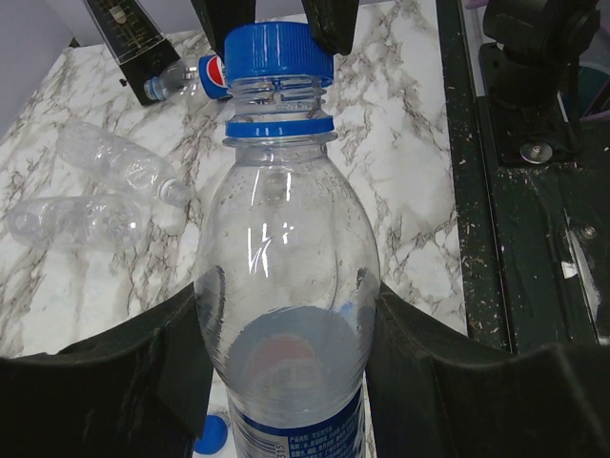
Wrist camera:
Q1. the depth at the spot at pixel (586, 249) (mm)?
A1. 330

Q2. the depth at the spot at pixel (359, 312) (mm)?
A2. 106

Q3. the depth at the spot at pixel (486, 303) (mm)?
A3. 342

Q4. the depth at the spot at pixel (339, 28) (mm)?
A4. 92

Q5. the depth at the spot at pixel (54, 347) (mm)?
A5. 395

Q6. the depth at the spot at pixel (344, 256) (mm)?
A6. 104

